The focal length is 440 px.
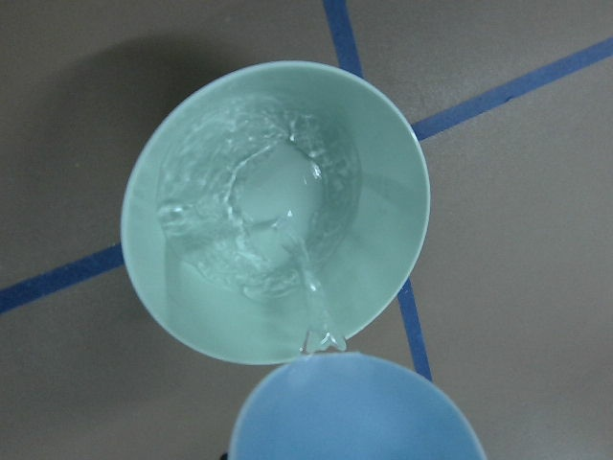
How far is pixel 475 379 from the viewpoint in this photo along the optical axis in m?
0.294

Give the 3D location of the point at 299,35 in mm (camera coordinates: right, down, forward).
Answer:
(-3, -81, 185)

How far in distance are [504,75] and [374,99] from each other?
0.102 meters

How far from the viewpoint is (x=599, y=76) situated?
24.3cm

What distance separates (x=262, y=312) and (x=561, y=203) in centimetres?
19.2

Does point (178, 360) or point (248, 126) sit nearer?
point (248, 126)

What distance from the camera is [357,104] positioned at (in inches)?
6.62

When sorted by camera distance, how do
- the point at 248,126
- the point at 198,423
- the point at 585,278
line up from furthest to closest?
1. the point at 585,278
2. the point at 198,423
3. the point at 248,126

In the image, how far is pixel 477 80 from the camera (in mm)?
219

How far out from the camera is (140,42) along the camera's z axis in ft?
0.547

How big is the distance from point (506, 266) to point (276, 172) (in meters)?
0.160

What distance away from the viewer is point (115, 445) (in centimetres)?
21.9

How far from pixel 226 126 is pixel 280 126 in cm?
2.3

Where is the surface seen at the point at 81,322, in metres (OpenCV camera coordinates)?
(-0.099, 0.041, 0.193)

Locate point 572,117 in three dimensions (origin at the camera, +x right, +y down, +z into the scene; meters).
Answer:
(0.148, -0.062, 0.246)

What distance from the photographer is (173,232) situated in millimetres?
187

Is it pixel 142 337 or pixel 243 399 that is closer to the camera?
pixel 142 337

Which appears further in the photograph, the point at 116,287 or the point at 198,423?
the point at 198,423

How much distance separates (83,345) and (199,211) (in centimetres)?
8.1

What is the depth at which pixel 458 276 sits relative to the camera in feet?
0.847

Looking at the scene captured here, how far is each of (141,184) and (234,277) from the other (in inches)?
2.58

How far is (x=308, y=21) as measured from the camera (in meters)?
0.184

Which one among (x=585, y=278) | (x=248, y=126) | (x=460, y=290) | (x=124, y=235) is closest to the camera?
(x=124, y=235)
